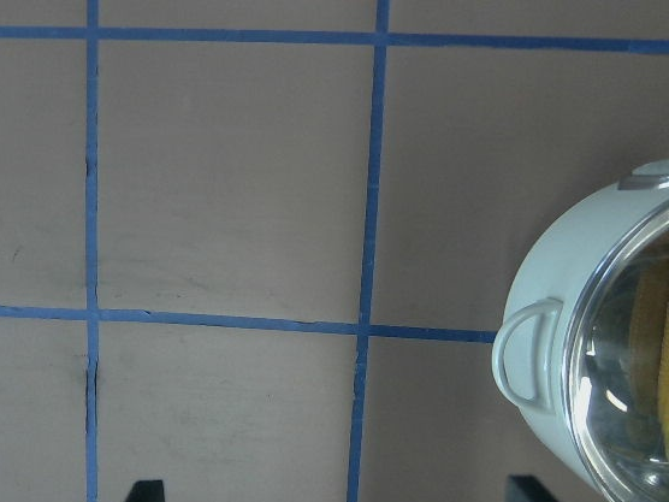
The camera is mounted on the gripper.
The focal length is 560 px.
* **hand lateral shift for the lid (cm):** right: 24.3
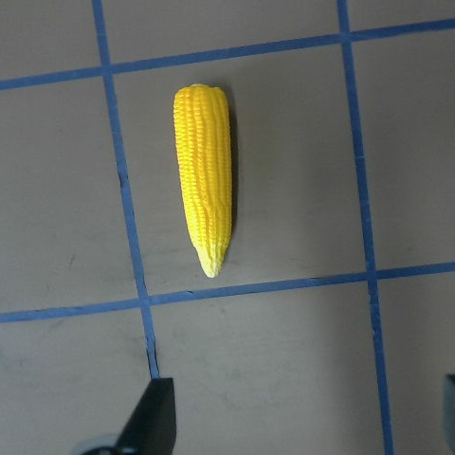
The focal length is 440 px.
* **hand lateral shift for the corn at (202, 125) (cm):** left: 7.5
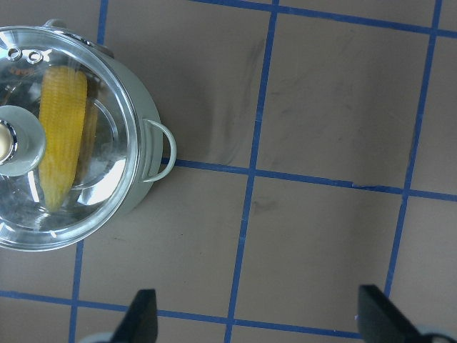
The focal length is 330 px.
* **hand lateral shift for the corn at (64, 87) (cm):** left: 20.7
